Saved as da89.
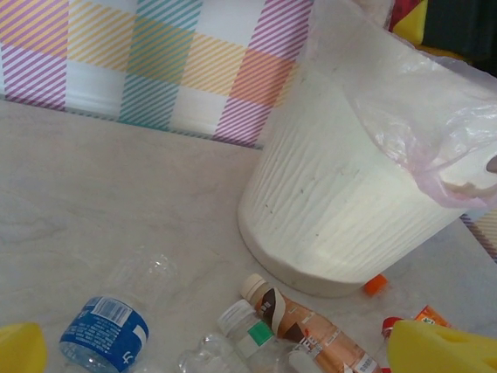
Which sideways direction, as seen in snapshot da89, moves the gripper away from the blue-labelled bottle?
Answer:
Right.
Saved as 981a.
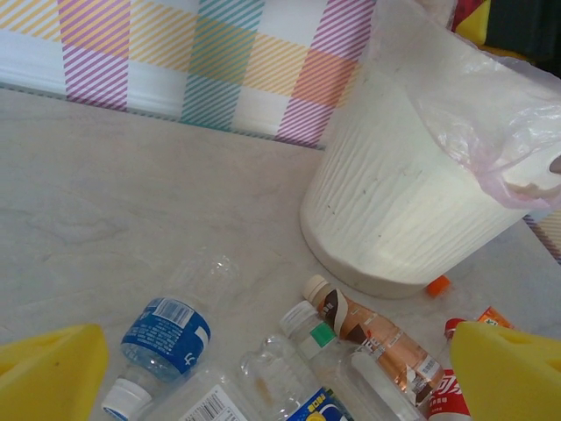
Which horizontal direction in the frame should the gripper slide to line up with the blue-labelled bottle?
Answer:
Left.
